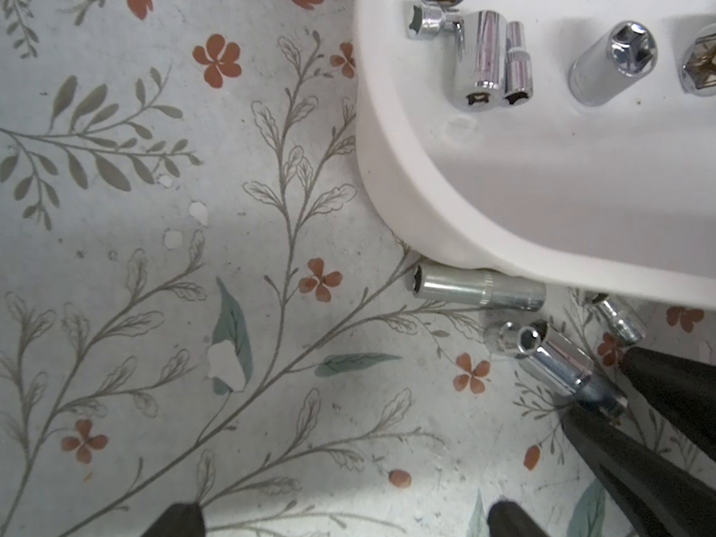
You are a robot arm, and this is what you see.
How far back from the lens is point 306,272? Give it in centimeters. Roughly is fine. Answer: Roughly 14 cm.
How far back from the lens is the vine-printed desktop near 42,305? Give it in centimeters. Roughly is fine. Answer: Roughly 13 cm.
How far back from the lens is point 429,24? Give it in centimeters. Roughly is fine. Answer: Roughly 15 cm.
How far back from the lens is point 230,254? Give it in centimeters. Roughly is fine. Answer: Roughly 14 cm.
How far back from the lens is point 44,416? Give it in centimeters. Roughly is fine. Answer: Roughly 13 cm.
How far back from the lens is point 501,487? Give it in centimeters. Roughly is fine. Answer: Roughly 14 cm.
